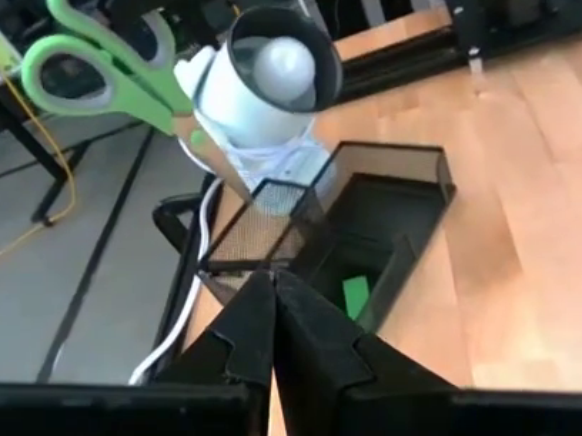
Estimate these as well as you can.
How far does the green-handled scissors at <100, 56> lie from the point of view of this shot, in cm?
Approximately 22.1 centimeters.
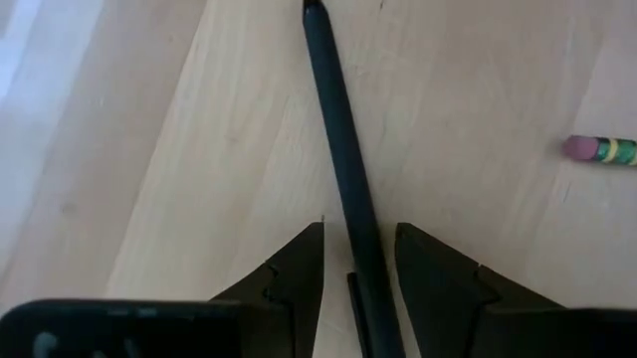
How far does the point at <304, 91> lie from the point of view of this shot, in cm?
Approximately 11.9 centimeters.
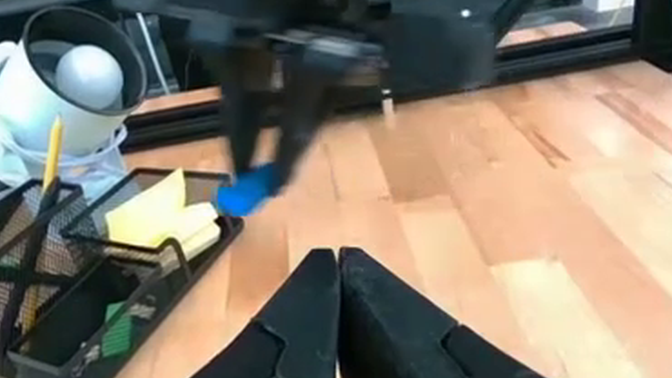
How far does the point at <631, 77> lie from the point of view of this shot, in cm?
Approximately 66.2 centimeters.
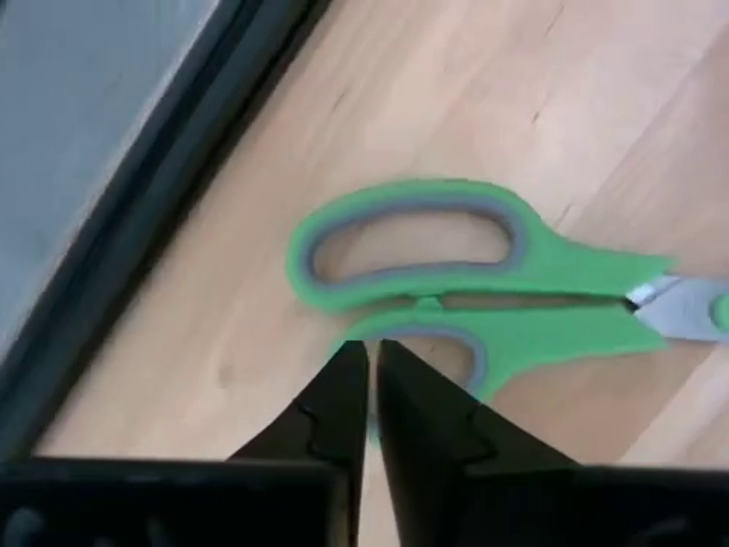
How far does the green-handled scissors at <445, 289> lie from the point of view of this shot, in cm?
Approximately 14.3 centimeters.
